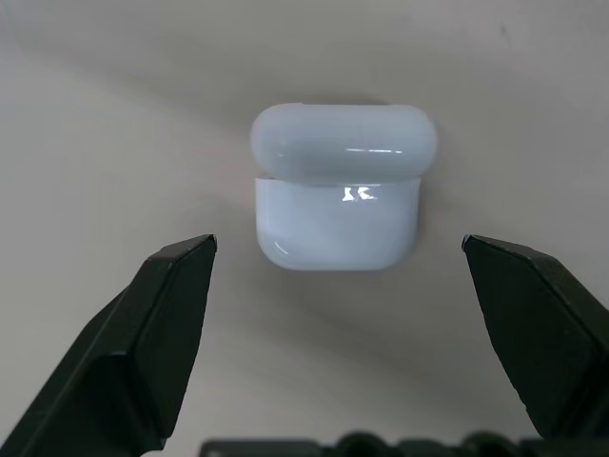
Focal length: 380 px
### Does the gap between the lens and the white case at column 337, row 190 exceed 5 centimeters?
yes

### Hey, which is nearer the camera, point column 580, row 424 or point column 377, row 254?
It looks like point column 580, row 424 is nearer.

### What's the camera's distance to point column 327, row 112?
The depth is 9.1 centimeters.

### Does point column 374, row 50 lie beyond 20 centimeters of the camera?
no

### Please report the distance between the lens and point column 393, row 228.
Maybe 10.3 centimeters.

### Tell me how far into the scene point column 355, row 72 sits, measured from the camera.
I'd say 10.5 centimeters.

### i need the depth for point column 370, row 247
10.4 centimeters, roughly.

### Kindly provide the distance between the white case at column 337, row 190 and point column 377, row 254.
Roughly 2.1 centimeters in a straight line.

